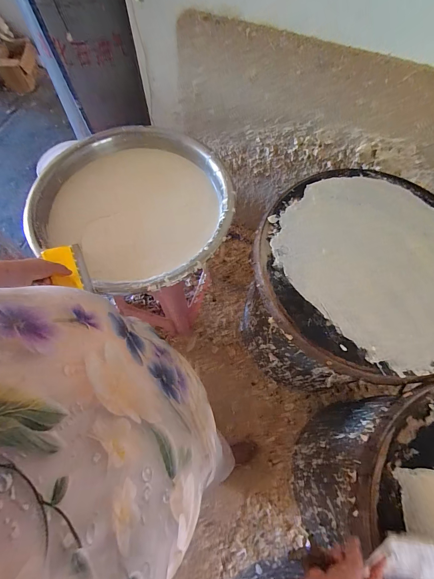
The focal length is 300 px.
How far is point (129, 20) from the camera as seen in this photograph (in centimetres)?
90.9

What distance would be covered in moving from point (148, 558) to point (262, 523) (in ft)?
3.777

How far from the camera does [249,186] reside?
54.30 inches

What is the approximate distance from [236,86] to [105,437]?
1119mm

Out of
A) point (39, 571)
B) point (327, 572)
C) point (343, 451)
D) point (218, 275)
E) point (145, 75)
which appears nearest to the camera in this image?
point (39, 571)

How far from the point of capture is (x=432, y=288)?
73.1cm

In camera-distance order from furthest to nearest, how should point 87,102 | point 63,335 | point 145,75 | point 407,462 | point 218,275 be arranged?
point 218,275 > point 87,102 > point 145,75 > point 407,462 > point 63,335

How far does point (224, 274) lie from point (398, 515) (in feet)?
3.691

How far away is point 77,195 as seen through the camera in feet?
2.878

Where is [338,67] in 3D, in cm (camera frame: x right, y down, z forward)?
(34.4, -62.9, 86.0)

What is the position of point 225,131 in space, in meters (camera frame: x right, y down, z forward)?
(0.033, -0.607, 1.167)

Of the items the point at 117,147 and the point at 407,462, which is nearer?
the point at 407,462

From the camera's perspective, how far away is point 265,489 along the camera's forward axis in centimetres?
115.8

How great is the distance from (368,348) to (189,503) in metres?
0.552

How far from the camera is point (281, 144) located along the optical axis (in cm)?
113.8

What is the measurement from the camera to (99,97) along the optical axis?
1200 mm

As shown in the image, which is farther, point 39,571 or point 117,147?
point 117,147

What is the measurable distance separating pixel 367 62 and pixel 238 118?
43.3 centimetres

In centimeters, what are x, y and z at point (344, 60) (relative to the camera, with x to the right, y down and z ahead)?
(35.4, -63.4, 84.3)

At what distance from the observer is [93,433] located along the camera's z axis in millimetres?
228

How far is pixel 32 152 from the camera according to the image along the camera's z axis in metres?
1.697

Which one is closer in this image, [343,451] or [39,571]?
[39,571]

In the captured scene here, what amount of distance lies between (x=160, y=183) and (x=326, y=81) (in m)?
0.577
